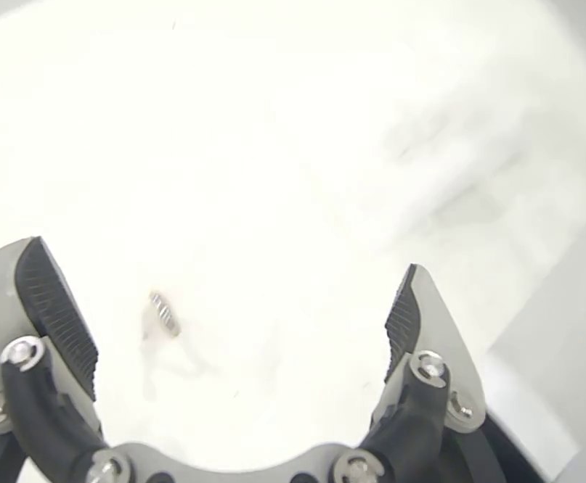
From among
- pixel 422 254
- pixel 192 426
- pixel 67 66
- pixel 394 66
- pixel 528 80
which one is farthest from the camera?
pixel 528 80

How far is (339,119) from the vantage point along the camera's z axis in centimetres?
40.8

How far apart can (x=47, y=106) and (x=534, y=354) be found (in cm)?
60.9

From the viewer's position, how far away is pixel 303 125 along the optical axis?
1.280 ft

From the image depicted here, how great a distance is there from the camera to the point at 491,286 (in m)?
0.438

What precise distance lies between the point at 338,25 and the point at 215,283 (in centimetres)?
35.1

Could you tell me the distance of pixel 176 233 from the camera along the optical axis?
0.319 m

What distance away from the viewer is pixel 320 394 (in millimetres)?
338

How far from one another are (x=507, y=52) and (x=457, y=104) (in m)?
0.155

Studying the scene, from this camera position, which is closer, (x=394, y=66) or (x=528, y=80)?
(x=394, y=66)

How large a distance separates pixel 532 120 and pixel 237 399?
537 millimetres

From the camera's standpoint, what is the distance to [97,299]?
28.3cm

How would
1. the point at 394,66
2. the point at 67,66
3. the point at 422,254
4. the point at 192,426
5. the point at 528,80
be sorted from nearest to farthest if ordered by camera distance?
the point at 192,426
the point at 67,66
the point at 422,254
the point at 394,66
the point at 528,80

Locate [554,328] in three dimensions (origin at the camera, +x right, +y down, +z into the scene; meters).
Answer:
(0.327, 0.110, 0.467)

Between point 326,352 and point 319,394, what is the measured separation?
0.135 feet

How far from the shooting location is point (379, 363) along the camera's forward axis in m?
0.367

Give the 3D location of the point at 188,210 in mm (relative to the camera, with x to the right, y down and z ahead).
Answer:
(-101, -30, 328)

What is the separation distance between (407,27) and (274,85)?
21.8 cm

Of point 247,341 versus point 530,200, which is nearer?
point 247,341

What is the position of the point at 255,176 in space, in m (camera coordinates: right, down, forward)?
(-0.038, -0.067, 0.359)

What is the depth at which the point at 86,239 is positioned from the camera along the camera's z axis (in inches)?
11.37

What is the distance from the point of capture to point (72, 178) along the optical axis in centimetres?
29.5

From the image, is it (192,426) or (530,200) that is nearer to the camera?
(192,426)
